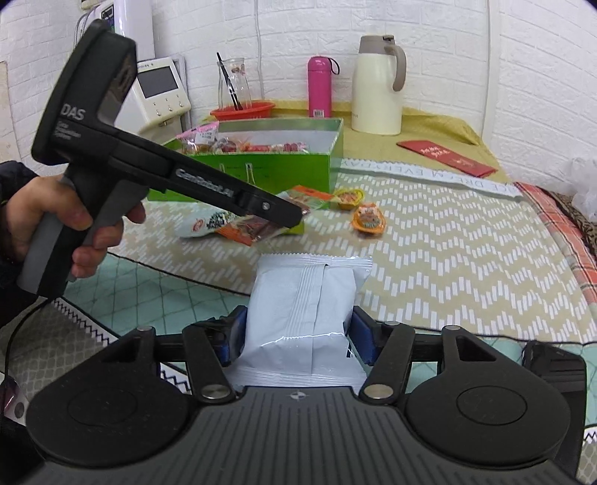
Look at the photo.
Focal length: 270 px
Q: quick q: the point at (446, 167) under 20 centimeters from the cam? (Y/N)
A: N
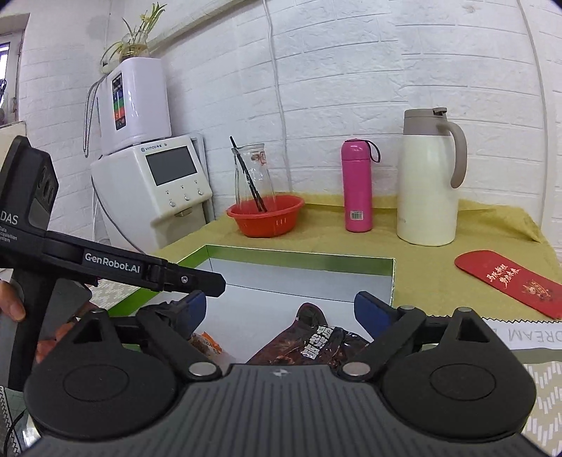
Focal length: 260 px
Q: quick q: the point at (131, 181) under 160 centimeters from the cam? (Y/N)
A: Y
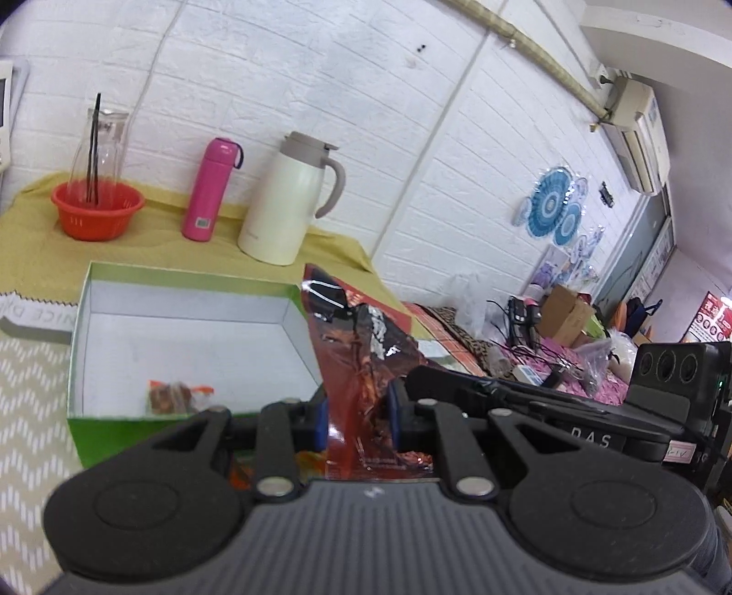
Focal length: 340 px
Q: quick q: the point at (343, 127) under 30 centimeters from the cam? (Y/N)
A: N
